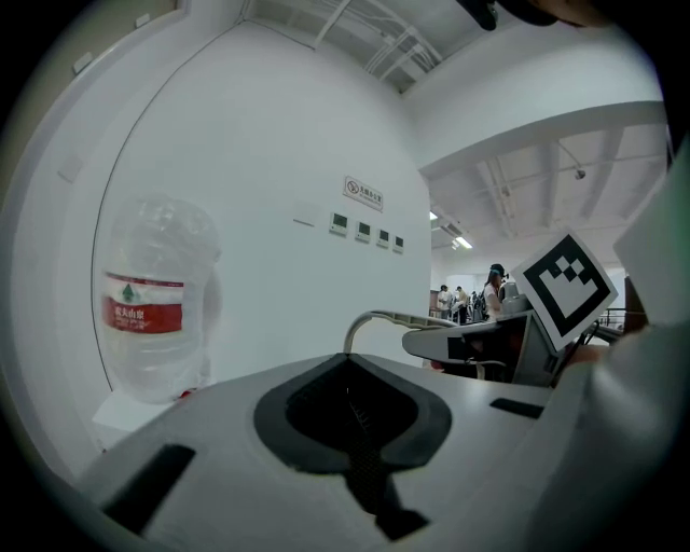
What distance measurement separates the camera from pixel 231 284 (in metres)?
0.468

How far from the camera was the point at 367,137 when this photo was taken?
844 mm

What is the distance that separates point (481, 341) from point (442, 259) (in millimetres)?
5846

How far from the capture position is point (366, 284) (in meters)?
0.774

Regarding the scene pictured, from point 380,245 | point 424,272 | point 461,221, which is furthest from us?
point 461,221

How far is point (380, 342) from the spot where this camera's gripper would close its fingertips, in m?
0.773

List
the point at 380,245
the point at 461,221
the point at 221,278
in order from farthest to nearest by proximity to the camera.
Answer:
the point at 461,221
the point at 380,245
the point at 221,278

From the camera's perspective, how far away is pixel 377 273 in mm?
819

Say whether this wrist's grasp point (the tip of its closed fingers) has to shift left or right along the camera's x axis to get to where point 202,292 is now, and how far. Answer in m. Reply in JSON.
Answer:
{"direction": "left", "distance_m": 0.359}

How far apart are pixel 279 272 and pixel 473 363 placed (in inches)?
22.66

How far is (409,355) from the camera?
947 millimetres

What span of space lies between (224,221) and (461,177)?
3918 mm

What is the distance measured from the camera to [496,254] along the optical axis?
4304 millimetres

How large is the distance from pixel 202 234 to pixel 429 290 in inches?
48.82

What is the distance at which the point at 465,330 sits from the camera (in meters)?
0.116

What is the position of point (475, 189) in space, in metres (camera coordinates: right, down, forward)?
(2.827, -1.887, 2.747)

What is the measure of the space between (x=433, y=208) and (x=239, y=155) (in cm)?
429.3

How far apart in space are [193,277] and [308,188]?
541 mm

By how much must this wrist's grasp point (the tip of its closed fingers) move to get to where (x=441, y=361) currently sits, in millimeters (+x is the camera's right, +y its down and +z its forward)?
(83, 29, 22)

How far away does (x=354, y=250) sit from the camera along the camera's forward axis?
2.433ft

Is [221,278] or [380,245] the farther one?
[380,245]

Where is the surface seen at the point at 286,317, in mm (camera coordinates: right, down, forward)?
(-217, 152, 564)

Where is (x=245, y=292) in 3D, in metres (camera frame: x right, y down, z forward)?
(-0.335, 0.057, 0.492)

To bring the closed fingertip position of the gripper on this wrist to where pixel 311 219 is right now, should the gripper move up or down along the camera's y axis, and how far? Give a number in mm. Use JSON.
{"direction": "up", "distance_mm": 281}

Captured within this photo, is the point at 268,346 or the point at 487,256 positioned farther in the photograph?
the point at 487,256

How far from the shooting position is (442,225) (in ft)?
13.238

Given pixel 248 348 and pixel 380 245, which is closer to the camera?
pixel 248 348
